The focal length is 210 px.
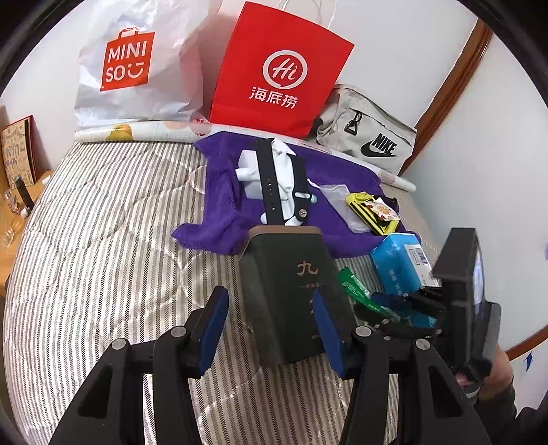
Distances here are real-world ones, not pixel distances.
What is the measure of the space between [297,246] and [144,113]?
317 millimetres

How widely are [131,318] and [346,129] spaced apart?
1.720 feet

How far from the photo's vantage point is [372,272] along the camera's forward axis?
11.85 inches

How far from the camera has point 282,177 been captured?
255mm

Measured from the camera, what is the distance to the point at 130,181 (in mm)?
237

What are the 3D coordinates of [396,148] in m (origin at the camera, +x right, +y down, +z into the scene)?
(0.348, -0.247, 0.470)

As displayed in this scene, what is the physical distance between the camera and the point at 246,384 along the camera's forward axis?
0.520ft

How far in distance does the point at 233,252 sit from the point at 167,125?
24.4cm

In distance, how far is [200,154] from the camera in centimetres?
31.4

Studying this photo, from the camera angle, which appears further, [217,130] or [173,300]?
[217,130]

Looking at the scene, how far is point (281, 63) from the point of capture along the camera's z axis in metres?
0.28

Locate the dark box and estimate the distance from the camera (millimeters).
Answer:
(291,294), 160 millimeters

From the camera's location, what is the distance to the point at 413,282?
23.7 centimetres

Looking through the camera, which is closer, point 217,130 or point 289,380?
point 289,380

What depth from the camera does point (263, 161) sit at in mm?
256

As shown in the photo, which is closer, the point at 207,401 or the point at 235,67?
the point at 207,401

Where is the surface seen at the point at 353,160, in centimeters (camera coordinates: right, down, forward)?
(19.0, -17.9, 43.3)

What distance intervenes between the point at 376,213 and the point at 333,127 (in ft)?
0.82
